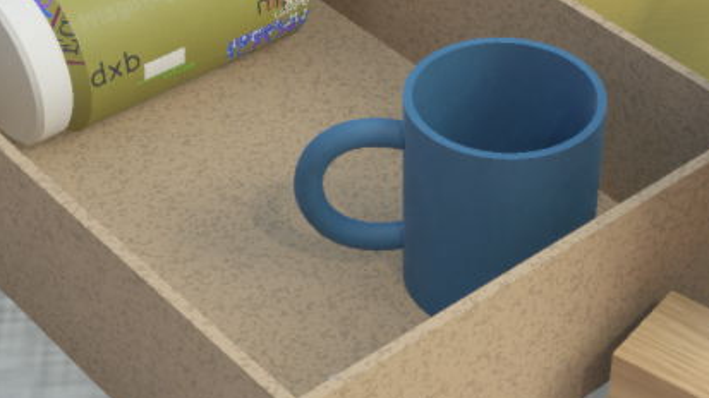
How far is the mug at (469, 189) from where the picture was taken? (Unit: millimeters) A rough figure will do. Reply in plain English.
It's 542 millimetres away.
In this picture, how far from the camera is the surface at (261, 383)? (Unit: millimeters) A rough figure will do. Reply in plain English.
Looks like 467 millimetres.
i need the depth for the surface at (272, 290)
(Unit: millimeters) A rough figure will do. Reply in plain English.
I'd estimate 601 millimetres.
From the camera, how far is the block at (685, 385)? (Unit: millimeters) A rough figure will do. Reply in plain English.
About 516 millimetres.
Farther one, the surface at (313, 98) or the surface at (641, 78)? Reply in plain English.
The surface at (313, 98) is the more distant one.
